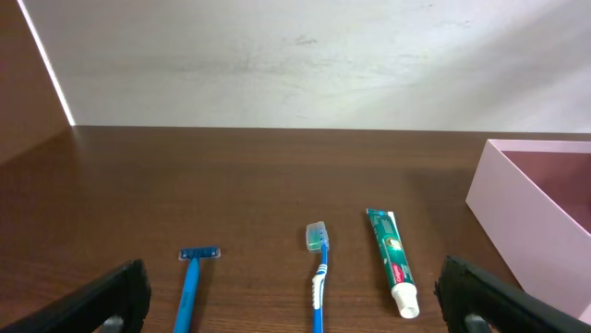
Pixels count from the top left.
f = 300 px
> Based on this camera view, which vertical direction (up or down) moves the gripper away from the toothpaste tube near (x=403, y=289)?
A) down
B) up
B
> So in this frame, is the gripper off to the right or the left of the toothpaste tube near (x=403, y=289)?
A) left
B) right
A
> which way would the blue razor near (x=194, y=253) have to go, left or right, to be in the middle of the frame horizontally?
A) right
B) left
A
> Imagine someone sliding the blue razor near (x=194, y=253) over to the toothbrush near (x=317, y=235). Right or left, in the image?
A) left
B) right
B
